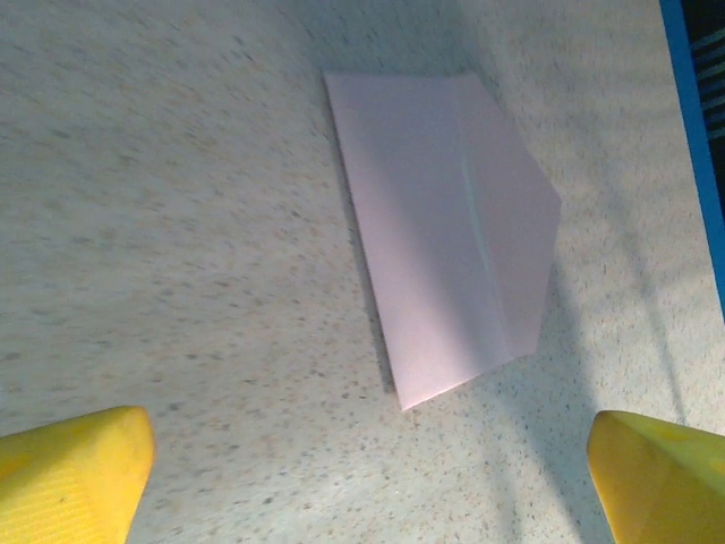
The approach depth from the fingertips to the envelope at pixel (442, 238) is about 22 centimetres.
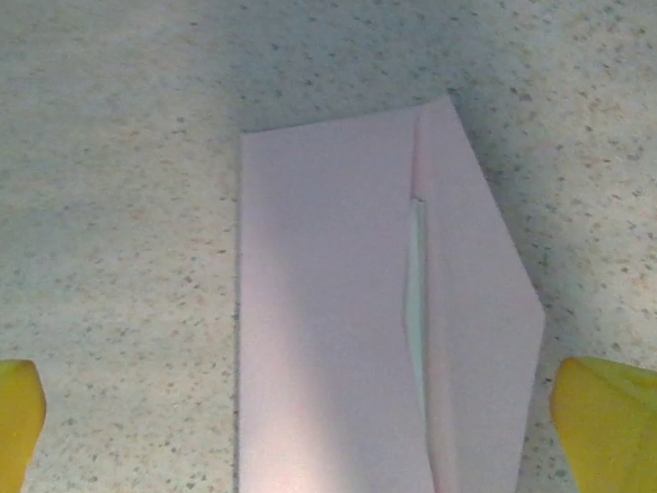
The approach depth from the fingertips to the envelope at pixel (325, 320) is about 14 centimetres.
